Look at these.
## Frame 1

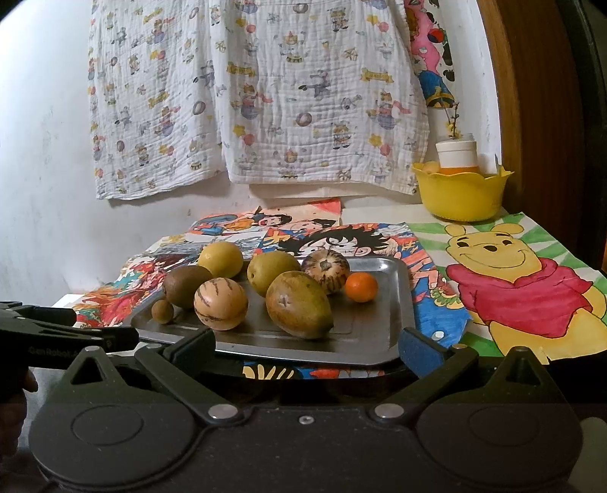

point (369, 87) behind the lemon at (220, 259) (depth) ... 15.8cm
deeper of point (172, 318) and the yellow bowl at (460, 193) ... the yellow bowl at (460, 193)
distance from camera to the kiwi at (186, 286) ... 29.8cm
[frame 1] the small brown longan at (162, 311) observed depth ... 28.1cm
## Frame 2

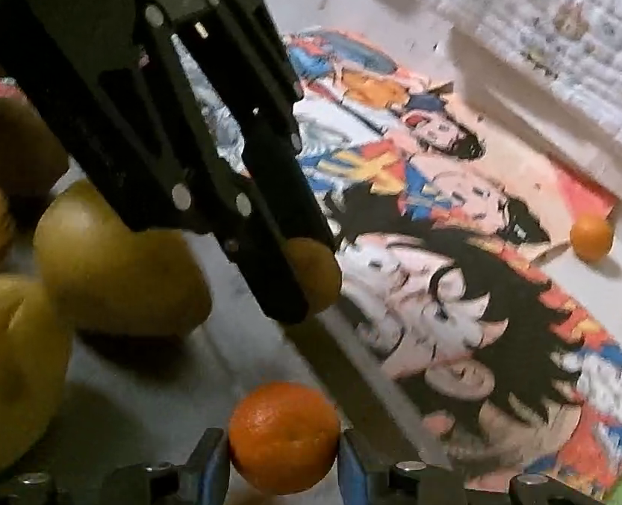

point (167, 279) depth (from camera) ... 19.1cm
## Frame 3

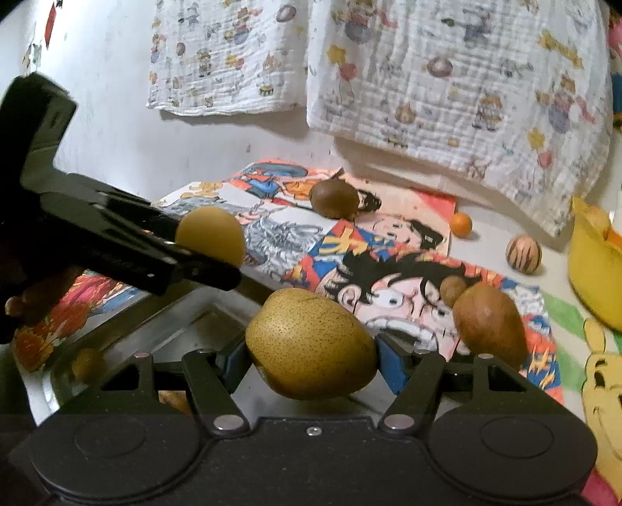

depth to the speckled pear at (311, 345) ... 11.2cm
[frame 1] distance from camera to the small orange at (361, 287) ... 27.6cm
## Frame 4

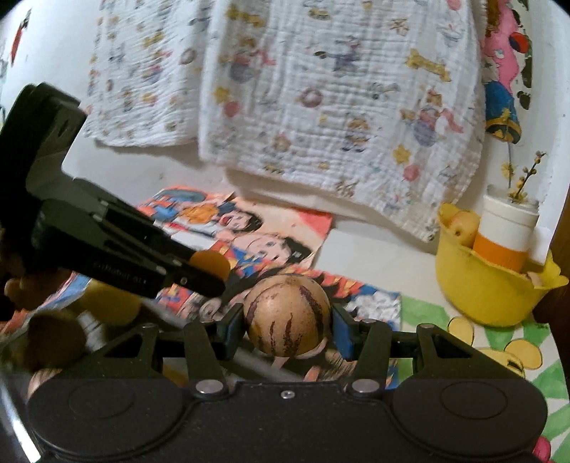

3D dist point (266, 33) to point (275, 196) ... 29.7cm
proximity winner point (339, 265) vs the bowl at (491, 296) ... the bowl at (491, 296)
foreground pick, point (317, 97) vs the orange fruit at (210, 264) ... the orange fruit at (210, 264)
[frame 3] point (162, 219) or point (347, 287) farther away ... point (347, 287)
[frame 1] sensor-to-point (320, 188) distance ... 64.8cm
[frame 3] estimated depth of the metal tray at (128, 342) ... 18.9cm
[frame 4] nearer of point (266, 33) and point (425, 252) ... point (266, 33)
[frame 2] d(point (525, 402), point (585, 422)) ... 3.5cm
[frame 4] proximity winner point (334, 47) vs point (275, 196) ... point (334, 47)
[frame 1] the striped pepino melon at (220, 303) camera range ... 24.4cm
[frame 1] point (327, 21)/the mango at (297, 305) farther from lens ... point (327, 21)
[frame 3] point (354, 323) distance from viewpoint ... 12.4cm
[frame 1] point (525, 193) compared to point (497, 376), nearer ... point (497, 376)
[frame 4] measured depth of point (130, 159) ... 59.3cm
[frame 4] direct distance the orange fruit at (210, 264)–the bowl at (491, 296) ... 29.8cm
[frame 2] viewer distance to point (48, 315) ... 15.1cm
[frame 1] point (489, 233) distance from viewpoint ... 41.6cm
